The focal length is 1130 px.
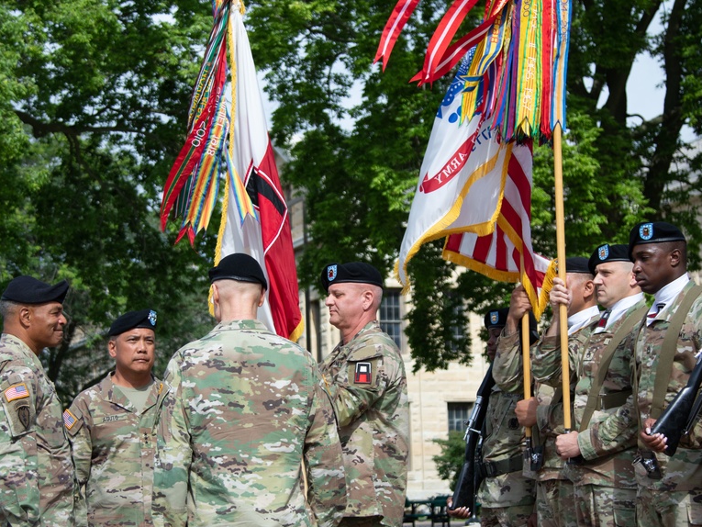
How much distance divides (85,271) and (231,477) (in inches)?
678

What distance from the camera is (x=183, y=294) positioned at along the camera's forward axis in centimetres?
2412

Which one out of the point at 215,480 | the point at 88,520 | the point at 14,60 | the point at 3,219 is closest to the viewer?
the point at 215,480

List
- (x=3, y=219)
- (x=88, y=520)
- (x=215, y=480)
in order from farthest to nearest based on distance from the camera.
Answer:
(x=3, y=219) → (x=88, y=520) → (x=215, y=480)

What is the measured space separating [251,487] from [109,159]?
18091mm

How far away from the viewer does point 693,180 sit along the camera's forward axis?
2423 cm

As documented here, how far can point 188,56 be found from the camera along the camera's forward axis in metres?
19.8

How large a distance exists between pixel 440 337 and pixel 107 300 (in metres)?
6.44

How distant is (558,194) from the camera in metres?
6.98

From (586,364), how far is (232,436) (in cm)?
289

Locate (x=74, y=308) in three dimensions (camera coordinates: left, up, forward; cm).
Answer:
(722, -116, 2930)

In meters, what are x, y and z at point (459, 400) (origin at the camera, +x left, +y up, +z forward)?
(-4.45, -5.64, 46.56)

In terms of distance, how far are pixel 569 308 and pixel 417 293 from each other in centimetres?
1222

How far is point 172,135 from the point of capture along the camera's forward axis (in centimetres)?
2103

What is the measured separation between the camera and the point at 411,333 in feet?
70.7

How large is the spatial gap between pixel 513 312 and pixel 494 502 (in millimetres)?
1354

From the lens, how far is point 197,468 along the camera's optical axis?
16.4 feet

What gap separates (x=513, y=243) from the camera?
27.1 ft

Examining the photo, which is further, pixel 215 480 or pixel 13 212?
pixel 13 212

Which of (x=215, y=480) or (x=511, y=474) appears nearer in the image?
(x=215, y=480)

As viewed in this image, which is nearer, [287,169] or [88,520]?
[88,520]

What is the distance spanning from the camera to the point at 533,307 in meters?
7.74

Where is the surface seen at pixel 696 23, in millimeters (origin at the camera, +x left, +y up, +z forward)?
(-5874, 4087, 19519)
